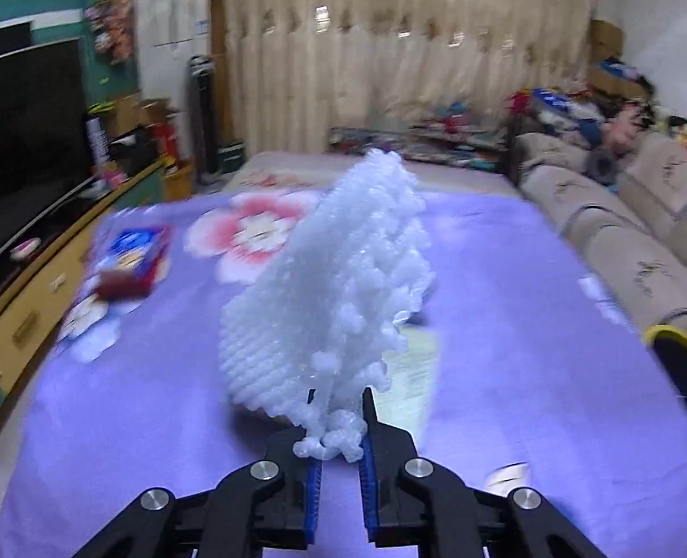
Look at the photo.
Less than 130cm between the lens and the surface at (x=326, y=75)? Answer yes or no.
No
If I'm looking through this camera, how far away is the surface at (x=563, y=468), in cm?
18.0cm
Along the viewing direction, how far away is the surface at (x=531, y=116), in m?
2.014m
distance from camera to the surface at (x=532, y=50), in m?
2.039m
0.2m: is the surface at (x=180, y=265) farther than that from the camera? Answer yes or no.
Yes
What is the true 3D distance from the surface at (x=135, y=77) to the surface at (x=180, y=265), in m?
2.381m
